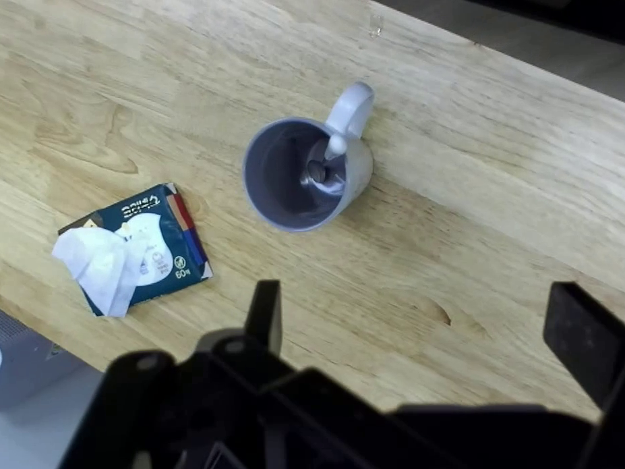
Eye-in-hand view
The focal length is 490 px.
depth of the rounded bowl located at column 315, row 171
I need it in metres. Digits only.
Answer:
0.472
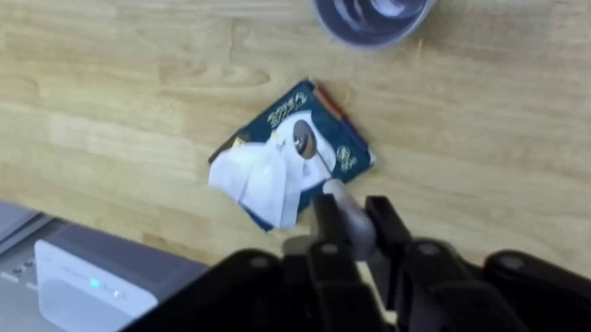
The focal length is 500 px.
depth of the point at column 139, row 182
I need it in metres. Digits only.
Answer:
0.663
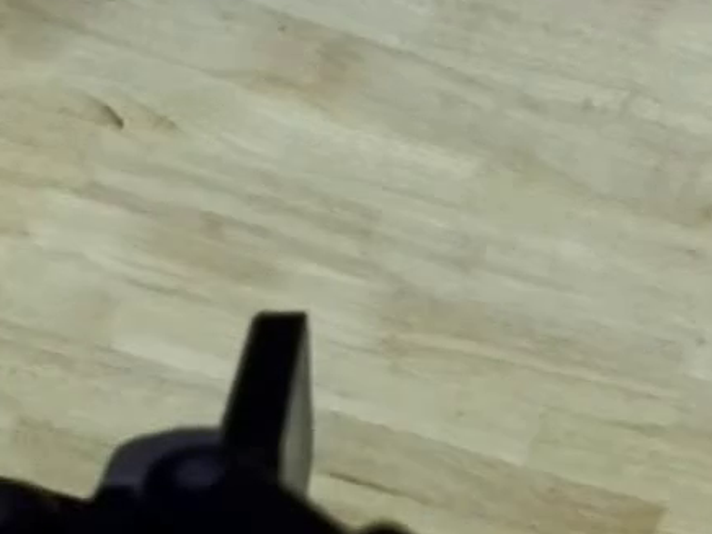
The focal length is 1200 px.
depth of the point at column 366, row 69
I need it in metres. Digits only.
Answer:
0.726
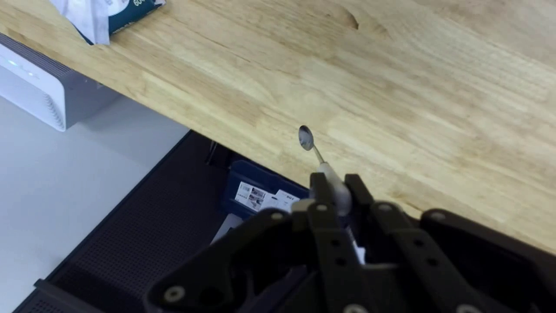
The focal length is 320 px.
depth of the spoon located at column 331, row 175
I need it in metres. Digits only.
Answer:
0.171
